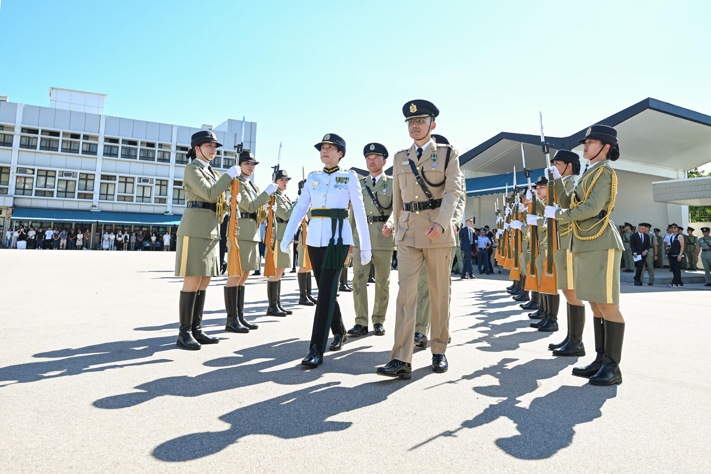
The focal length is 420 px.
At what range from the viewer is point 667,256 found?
18125mm

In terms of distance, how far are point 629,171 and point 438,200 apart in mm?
23231

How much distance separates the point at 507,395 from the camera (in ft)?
10.2

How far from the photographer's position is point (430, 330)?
4.25 meters

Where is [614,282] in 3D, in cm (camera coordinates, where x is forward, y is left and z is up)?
(367, -228, -40)

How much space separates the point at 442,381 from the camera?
3398 millimetres

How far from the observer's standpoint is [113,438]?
2242 millimetres

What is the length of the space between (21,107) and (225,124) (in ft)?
62.0

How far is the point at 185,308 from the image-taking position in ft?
14.4

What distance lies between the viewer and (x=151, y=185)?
1719 inches

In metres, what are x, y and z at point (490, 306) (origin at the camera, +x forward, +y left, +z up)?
(7.95, -2.57, -1.33)

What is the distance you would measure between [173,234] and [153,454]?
146ft

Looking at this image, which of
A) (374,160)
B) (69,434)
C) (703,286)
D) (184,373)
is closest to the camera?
(69,434)

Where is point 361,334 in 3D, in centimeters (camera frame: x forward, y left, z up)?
(525, -8, -123)

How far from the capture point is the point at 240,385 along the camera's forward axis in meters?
3.17

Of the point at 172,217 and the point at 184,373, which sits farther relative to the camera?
the point at 172,217

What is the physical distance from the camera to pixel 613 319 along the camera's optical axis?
12.0 feet

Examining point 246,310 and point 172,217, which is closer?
point 246,310

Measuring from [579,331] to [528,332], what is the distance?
1154 mm

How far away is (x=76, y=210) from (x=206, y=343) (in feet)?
145

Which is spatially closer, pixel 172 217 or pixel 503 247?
pixel 503 247

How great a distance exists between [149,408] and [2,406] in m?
0.89

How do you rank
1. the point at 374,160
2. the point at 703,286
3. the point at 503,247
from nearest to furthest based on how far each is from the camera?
the point at 374,160 → the point at 503,247 → the point at 703,286
